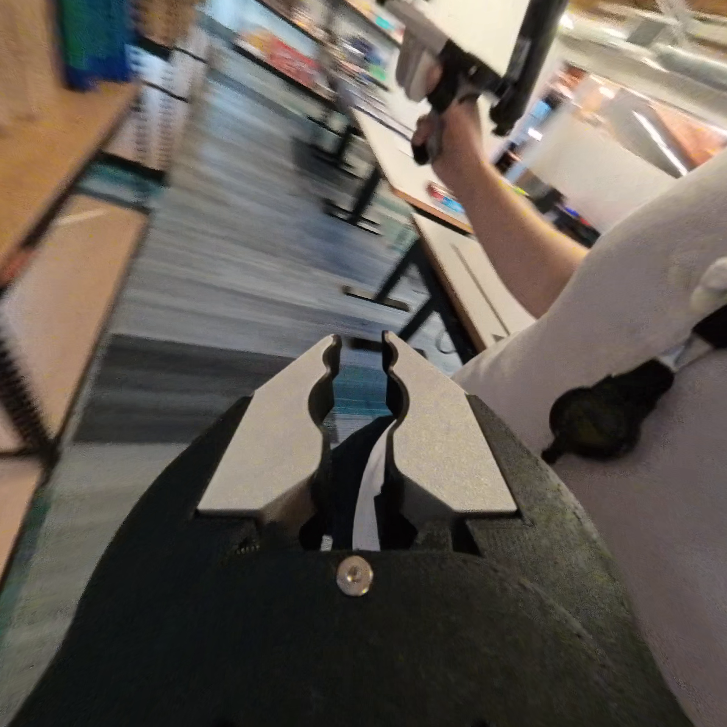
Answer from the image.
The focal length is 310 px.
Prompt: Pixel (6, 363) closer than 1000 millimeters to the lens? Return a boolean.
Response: True

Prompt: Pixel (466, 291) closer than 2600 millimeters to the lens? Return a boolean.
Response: True

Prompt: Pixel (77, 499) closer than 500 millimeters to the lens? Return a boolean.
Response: False

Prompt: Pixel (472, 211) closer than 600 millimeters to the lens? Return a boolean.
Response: True

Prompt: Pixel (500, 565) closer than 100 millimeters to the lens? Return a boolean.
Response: True

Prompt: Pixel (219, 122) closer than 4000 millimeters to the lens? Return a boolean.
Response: True

